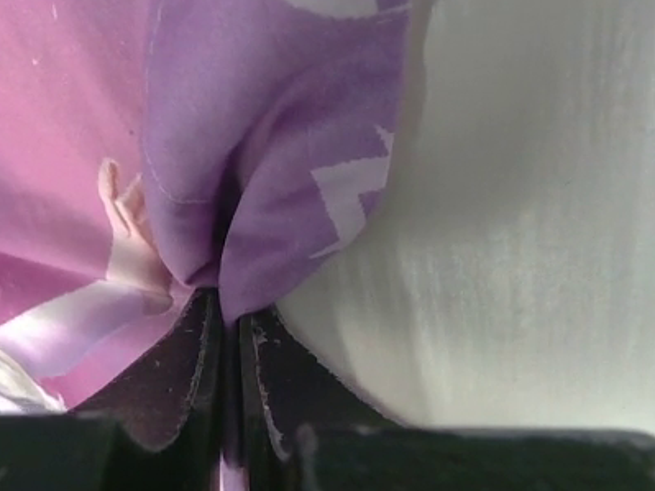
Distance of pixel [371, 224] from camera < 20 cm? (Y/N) Y
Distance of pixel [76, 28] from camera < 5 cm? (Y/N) N
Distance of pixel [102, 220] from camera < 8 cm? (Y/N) N
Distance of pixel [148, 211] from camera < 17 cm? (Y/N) Y
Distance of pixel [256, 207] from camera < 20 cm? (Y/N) Y
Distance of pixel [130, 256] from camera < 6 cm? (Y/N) N
